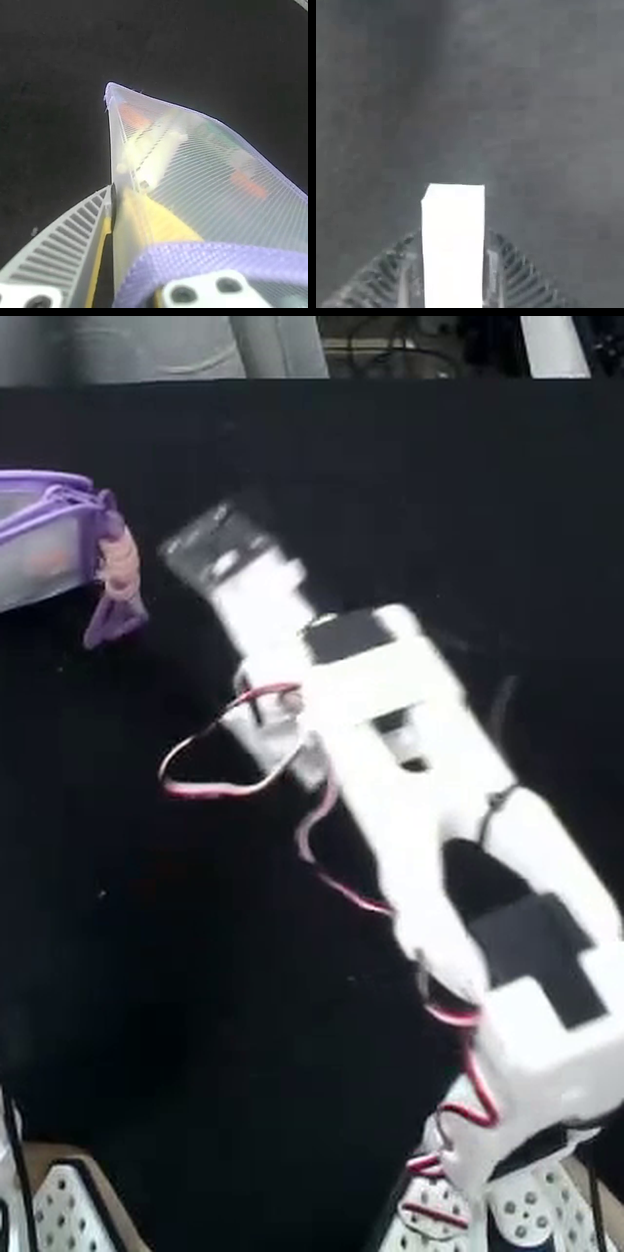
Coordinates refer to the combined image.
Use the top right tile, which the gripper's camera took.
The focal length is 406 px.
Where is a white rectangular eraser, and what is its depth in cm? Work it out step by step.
Position in the image: (453, 278)
Opposite edges: (424, 286), (482, 286)
Size in the image = 482 - 424 = 58 px
Physical size ~ 1.8 cm
Depth = focal length * physical size / size in the image = 406 * 1.8 / 58 = 12.6 cm
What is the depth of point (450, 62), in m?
0.16
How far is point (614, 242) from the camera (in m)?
0.17
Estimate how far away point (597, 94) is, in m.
0.16
